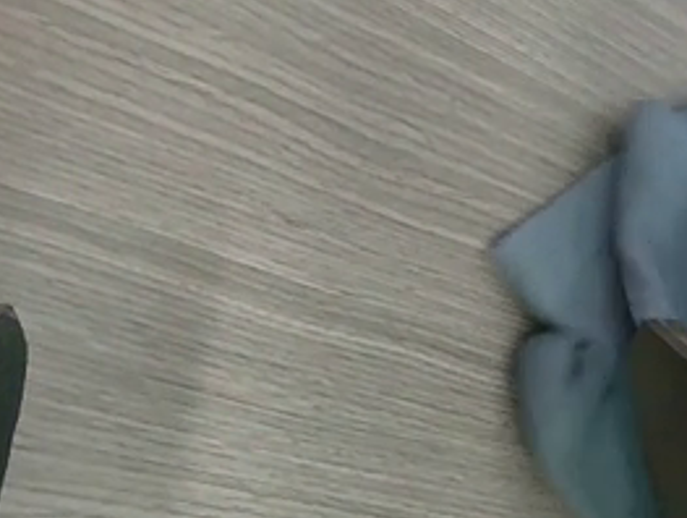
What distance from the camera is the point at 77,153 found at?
226mm

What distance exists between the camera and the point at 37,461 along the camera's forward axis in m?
0.212

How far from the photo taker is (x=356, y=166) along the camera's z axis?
0.273m

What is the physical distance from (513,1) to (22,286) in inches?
7.21

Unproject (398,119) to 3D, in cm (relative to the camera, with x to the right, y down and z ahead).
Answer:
(1.5, -3.9, 28.5)

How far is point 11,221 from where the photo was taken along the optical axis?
21.5cm

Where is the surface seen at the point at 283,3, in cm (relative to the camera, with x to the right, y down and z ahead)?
(-1.6, -6.7, 26.6)

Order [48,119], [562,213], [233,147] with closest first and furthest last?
1. [48,119]
2. [233,147]
3. [562,213]

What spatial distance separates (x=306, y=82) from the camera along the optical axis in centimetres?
26.7

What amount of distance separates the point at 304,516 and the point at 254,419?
2.7 cm

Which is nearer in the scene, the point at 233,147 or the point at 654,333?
the point at 654,333

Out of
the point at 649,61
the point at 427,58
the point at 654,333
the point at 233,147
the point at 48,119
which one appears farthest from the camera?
the point at 649,61

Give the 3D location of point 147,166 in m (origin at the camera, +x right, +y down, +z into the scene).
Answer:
(-0.045, -0.021, 0.236)

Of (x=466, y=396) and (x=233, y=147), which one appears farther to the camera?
(x=466, y=396)

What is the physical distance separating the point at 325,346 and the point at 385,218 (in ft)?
0.133

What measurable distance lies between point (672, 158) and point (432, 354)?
0.396ft

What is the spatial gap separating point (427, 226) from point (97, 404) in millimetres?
107

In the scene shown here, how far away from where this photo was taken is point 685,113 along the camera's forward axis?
1.168 ft

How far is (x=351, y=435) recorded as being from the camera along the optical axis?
0.260 meters

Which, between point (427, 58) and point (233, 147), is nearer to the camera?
point (233, 147)

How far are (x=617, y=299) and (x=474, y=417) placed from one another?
73mm

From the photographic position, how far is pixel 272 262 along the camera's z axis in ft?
0.829

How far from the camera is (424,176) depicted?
0.287 metres
